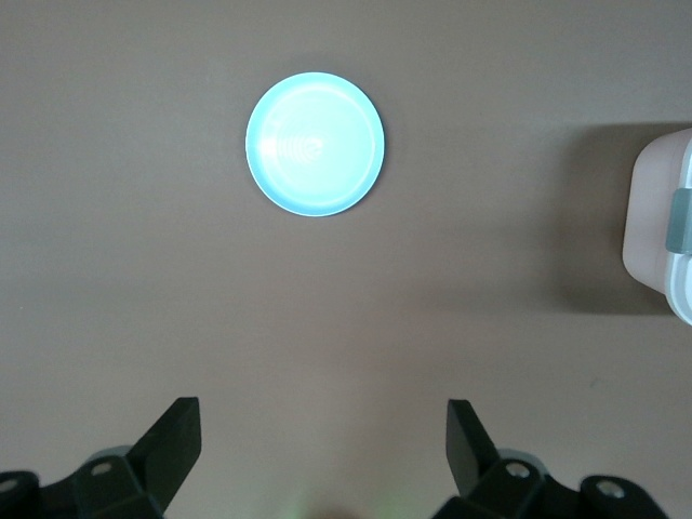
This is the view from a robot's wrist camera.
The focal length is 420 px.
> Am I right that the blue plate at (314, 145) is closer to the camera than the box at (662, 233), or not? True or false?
false
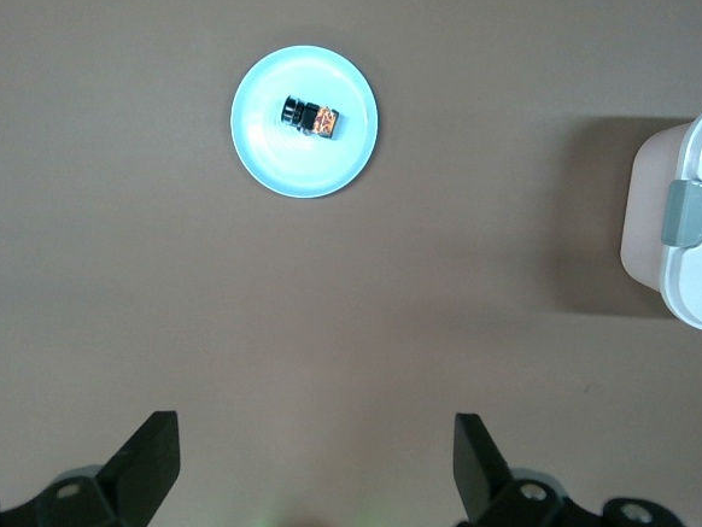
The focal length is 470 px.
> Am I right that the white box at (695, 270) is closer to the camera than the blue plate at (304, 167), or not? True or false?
true
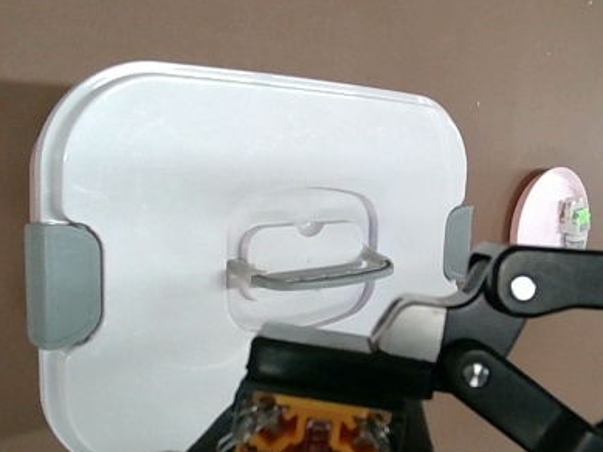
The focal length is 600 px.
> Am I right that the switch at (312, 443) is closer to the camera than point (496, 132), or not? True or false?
true
